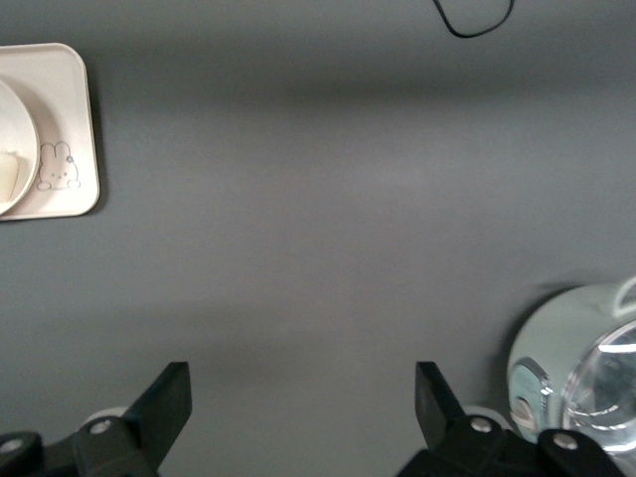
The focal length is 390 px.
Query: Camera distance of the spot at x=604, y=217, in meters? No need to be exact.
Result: Approx. 0.51 m
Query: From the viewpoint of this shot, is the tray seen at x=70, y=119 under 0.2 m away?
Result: Nope
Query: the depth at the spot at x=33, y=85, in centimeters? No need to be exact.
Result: Approx. 50 cm
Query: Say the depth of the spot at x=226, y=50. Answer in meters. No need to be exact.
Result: Approx. 0.50 m
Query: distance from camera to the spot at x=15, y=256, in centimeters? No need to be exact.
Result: Approx. 52 cm
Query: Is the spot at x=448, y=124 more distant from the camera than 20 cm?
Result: Yep
